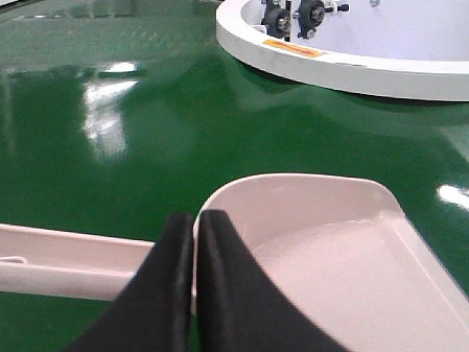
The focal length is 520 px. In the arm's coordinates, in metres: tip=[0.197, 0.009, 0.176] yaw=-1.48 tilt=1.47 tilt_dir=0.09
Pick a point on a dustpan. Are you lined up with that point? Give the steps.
Dustpan: at (344, 266)
Going straight down, the gripper lands: below the picture
Error right in the picture ≈ 0.090 m
Error up in the picture ≈ 0.154 m
Picture right, in the arm's axes = (cos(yaw), sin(yaw)) = (cos(-1.48), sin(-1.48)) = (0.091, -0.996)
Picture up, in the arm's axes = (-sin(yaw), cos(yaw)) = (0.996, 0.091)
Move = error right × picture right + error up × picture up = 0.090 × (0.091, -0.996) + 0.154 × (0.996, 0.091) = (0.162, -0.076) m
Target = tip + move = (0.197, 0.009) + (0.162, -0.076) = (0.359, -0.067) m
Length of the move = √(0.162² + (-0.076)²) = 0.179 m
Lined up (within 0.02 m)? 0.179 ≥ 0.02, so no
